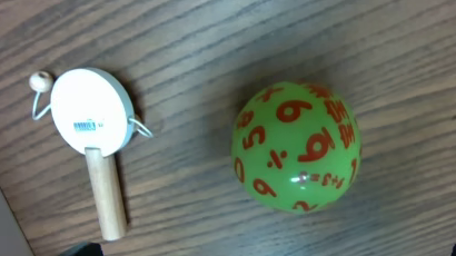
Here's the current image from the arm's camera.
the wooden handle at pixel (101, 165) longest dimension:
57 millimeters
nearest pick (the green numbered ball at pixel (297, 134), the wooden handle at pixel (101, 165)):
The green numbered ball
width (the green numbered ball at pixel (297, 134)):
59 millimeters
